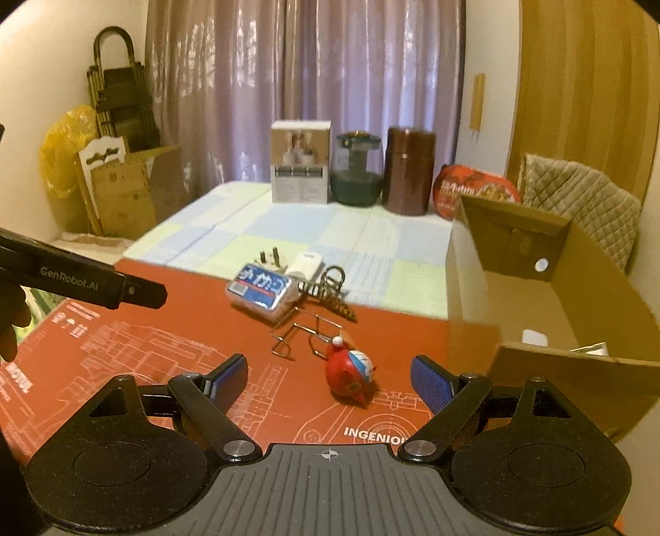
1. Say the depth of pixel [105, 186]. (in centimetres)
107.9
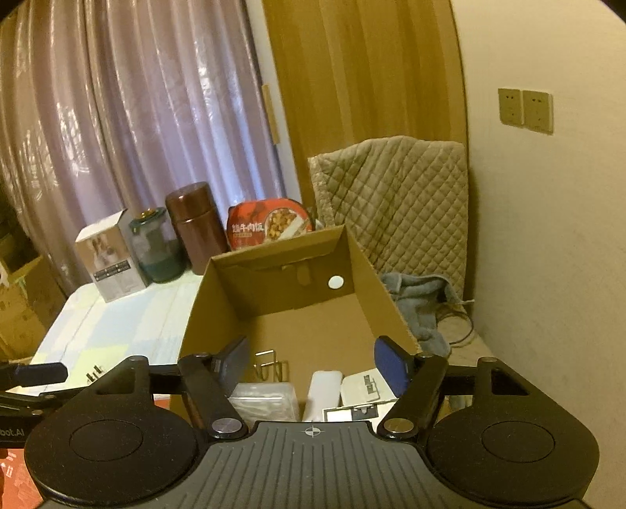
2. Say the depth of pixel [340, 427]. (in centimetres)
5.8
